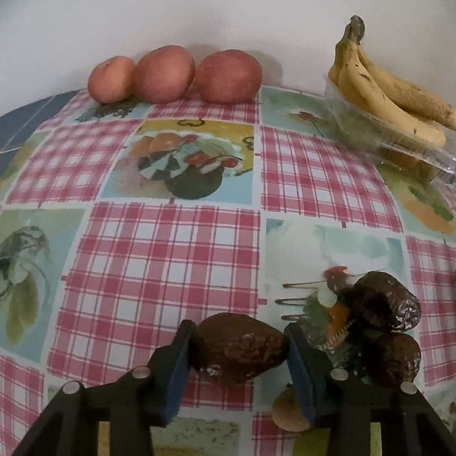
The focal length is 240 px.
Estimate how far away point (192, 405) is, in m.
0.107
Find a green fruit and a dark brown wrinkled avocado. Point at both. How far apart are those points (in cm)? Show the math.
Green fruit: at (311, 444), depth ~ 8.4 cm
Dark brown wrinkled avocado: at (232, 348), depth ~ 9.3 cm
Gap across the image ~ 6.0 cm
Depth gap = 9.3 - 8.4 = 0.9 cm
Distance = sqrt(gap across the image**2 + depth gap**2) = sqrt(6.0**2 + 0.9**2) = 6.1 cm
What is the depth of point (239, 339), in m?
0.095
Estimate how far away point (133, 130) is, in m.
0.197
